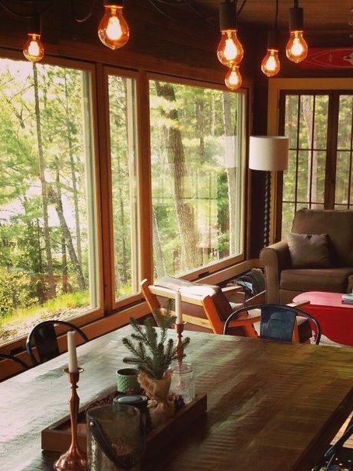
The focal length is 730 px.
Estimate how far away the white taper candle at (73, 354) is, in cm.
210.9
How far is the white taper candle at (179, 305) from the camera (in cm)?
266.2
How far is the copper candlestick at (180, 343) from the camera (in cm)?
251.8
